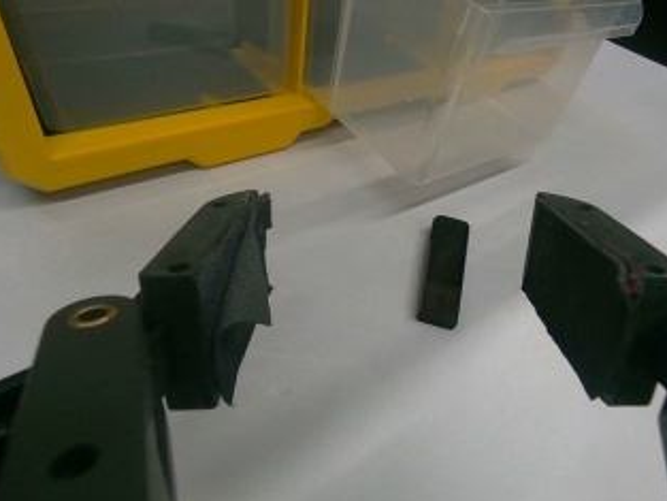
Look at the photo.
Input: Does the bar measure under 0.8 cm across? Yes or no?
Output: No.
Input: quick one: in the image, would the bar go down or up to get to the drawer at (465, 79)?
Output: Up.
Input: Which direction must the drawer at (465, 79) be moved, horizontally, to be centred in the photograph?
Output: Left.
